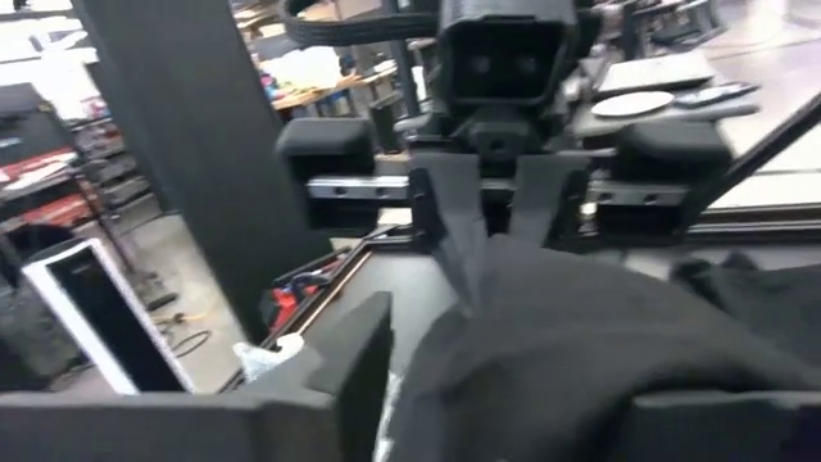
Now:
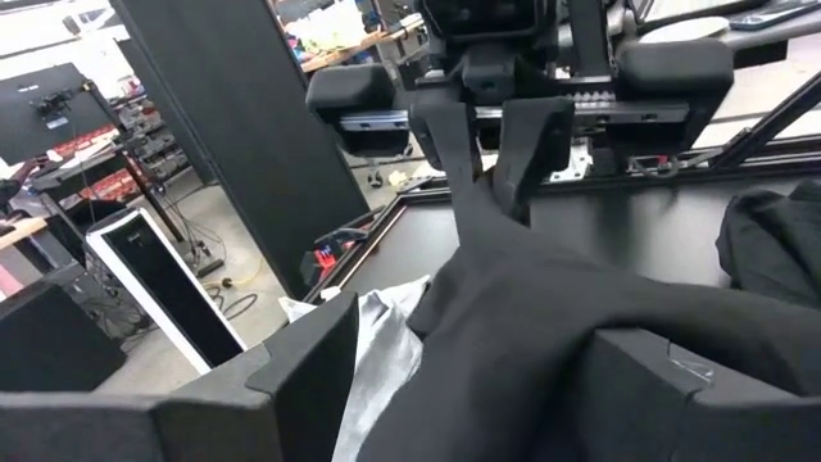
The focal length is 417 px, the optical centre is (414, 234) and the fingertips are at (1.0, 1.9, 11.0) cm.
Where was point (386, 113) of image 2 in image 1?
[367, 178]
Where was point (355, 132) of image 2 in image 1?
[325, 200]
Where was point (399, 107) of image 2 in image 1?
[382, 172]
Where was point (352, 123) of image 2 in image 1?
[324, 187]
